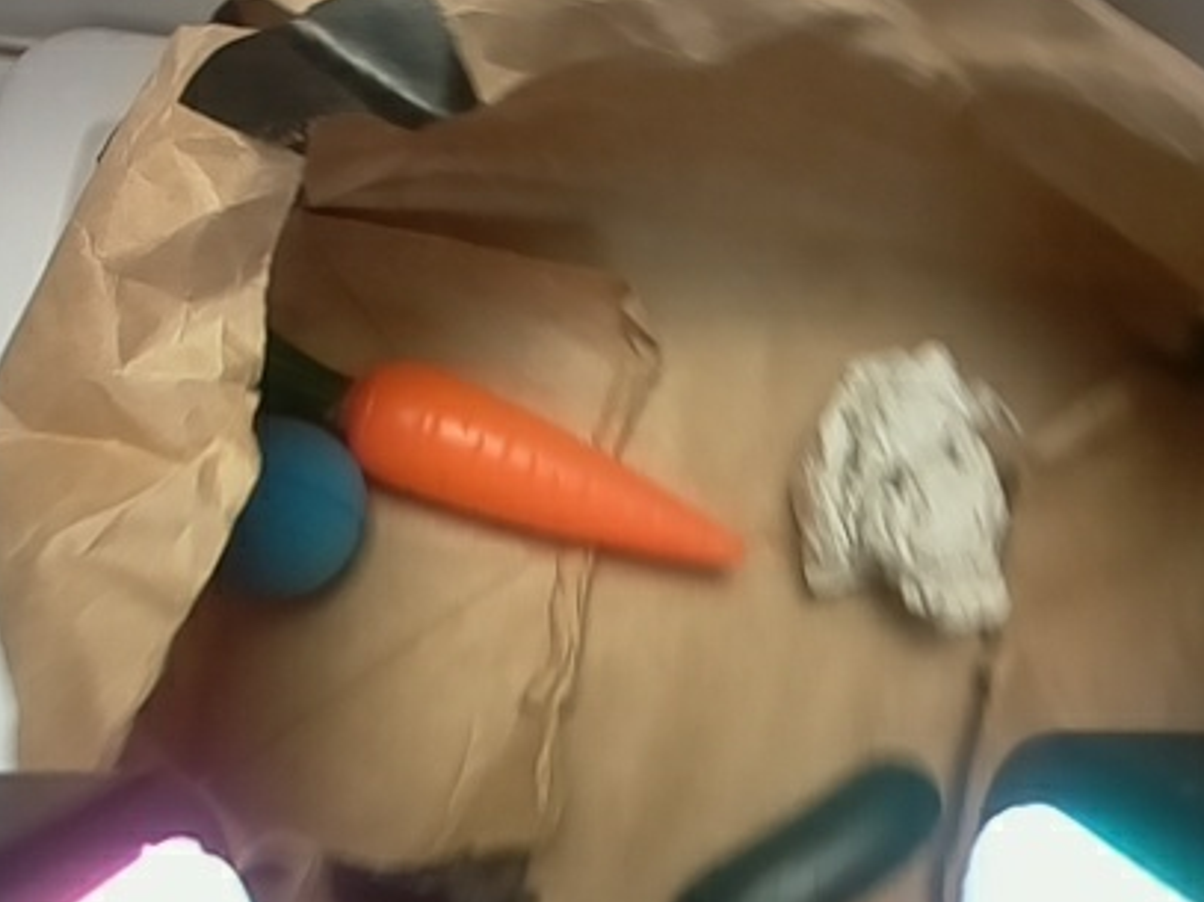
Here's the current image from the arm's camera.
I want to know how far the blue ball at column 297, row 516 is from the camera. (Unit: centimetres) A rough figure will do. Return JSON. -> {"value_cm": 20}
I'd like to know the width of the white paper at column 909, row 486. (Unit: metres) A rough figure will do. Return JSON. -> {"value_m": 0.05}
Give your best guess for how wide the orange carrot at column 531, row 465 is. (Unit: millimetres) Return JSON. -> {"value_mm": 26}
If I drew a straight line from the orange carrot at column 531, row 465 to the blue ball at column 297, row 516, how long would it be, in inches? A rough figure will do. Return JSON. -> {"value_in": 2}
